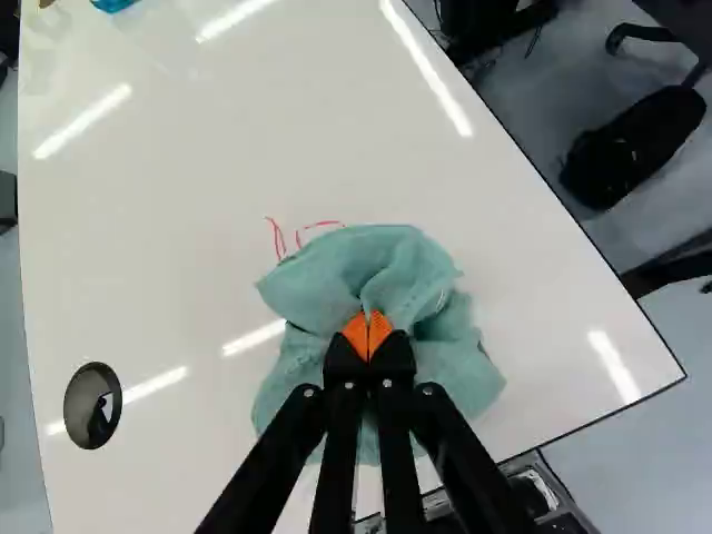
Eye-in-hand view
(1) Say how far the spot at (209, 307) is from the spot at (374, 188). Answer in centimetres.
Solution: approximately 19.9 cm
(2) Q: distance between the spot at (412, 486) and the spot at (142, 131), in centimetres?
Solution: approximately 46.1 cm
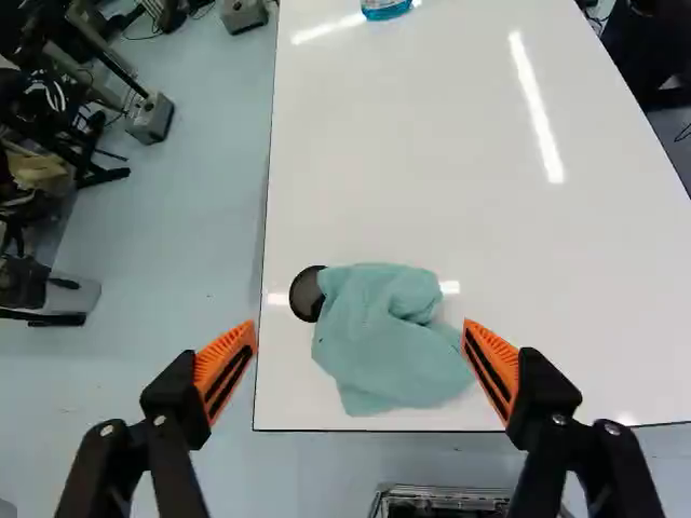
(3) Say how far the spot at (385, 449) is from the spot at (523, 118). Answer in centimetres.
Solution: approximately 105.8 cm
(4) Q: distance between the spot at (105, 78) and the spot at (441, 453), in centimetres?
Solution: approximately 390.8 cm
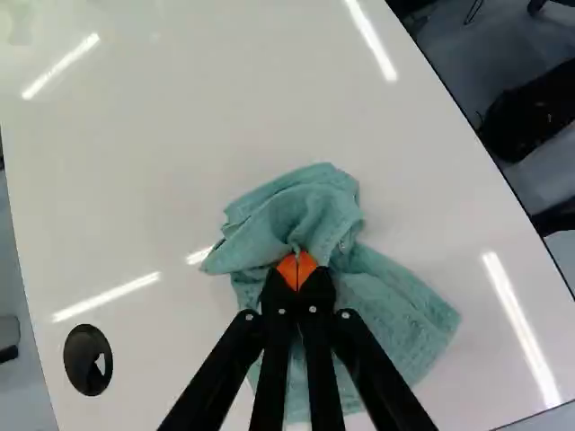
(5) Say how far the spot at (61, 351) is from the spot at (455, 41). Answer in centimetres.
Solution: approximately 155.7 cm
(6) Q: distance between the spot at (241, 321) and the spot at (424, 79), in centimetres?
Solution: approximately 26.6 cm
